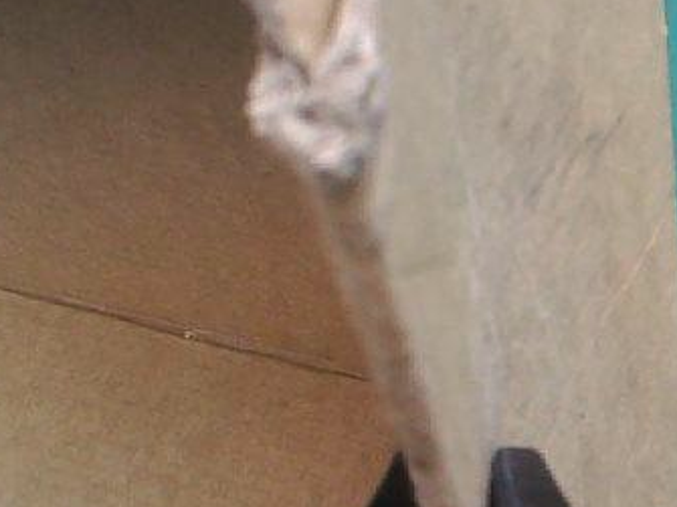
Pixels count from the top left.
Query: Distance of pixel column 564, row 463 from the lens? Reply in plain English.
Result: The depth of pixel column 564, row 463 is 5 inches.
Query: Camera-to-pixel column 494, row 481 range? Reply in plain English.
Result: Seen from the camera, pixel column 494, row 481 lies at a depth of 4 inches.
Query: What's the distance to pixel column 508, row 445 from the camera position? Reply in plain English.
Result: From the viewpoint of this photo, pixel column 508, row 445 is 5 inches away.
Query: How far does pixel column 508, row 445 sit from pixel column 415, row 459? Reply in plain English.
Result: Pixel column 415, row 459 and pixel column 508, row 445 sit about 1 inch from each other.
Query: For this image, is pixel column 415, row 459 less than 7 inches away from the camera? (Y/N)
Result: Y
